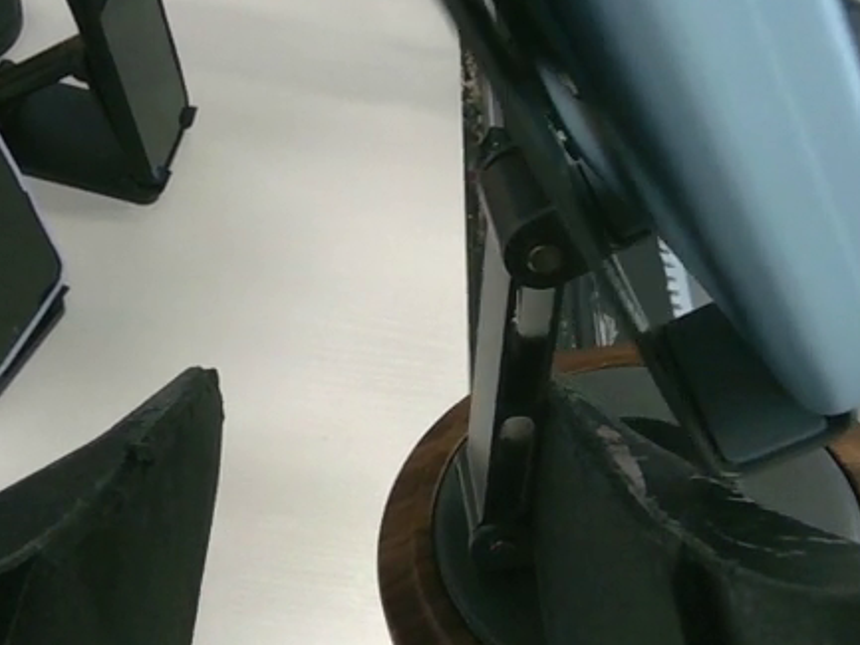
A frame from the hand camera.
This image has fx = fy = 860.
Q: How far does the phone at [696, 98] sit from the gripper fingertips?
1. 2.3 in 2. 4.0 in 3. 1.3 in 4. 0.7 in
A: 2. 4.0 in
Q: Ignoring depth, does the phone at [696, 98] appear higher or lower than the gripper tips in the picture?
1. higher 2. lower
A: 1. higher
